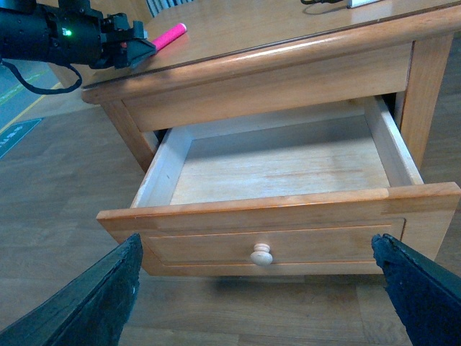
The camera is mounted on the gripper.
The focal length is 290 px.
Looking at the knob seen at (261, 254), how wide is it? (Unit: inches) About 0.9 inches
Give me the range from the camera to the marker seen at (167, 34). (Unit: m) About 0.446 meters
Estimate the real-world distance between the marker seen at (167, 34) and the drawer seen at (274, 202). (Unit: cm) About 32.9 centimeters
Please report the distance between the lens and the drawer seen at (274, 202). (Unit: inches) About 11.0 inches
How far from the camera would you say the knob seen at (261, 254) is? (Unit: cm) About 32.2 centimeters
